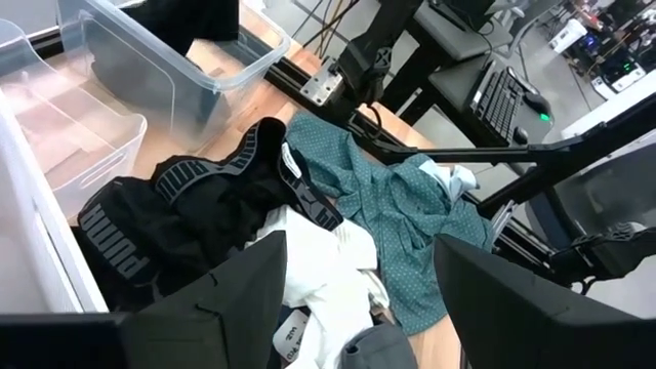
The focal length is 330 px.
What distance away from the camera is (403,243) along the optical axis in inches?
21.30

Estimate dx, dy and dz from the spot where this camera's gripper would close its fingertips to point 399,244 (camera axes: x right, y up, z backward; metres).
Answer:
(0.100, -0.072, -0.428)

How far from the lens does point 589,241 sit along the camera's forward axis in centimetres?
72.2

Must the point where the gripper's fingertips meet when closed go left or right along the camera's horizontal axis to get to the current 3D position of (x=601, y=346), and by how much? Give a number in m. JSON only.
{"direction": "right", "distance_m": 0.029}

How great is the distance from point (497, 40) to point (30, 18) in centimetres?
118.6

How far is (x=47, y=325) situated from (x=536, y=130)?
1.226 meters

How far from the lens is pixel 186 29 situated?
423mm

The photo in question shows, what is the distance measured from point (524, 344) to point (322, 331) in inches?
12.44

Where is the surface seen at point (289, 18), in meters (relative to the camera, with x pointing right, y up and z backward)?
(-0.300, 1.227, -2.397)

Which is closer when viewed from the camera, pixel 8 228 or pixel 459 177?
pixel 8 228

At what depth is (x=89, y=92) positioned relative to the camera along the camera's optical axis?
0.442 meters

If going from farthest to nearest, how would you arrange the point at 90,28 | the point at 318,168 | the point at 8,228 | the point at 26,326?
1. the point at 318,168
2. the point at 90,28
3. the point at 8,228
4. the point at 26,326

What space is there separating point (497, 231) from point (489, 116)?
369 mm

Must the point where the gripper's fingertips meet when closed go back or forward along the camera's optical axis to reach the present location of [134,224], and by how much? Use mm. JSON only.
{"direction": "forward", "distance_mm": 205}

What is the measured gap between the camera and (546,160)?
0.594 metres

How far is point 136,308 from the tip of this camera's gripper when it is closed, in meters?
0.292

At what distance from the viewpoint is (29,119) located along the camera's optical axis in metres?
0.386

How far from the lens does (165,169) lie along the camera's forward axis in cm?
35.4

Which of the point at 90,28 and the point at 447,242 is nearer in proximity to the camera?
the point at 447,242

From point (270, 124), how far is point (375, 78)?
0.784 feet

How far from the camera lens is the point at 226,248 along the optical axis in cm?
35.4

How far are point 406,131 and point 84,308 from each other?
0.714 meters

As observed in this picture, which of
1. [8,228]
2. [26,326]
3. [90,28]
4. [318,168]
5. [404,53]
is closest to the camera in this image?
[26,326]

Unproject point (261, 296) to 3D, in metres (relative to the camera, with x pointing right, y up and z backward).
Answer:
(-0.016, -0.026, -0.079)

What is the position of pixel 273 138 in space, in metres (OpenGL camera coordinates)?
(-0.076, 0.064, -0.435)

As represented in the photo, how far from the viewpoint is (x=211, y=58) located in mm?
582
